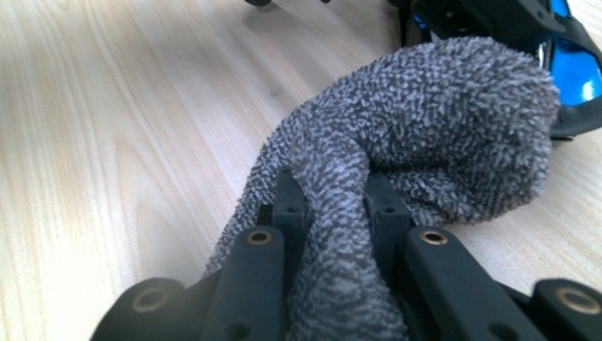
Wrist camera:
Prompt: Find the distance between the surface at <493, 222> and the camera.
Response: 113 millimetres

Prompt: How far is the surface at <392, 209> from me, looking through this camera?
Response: 73 millimetres

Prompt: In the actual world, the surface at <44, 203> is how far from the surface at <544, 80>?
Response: 195 millimetres

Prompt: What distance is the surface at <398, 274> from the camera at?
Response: 71 millimetres

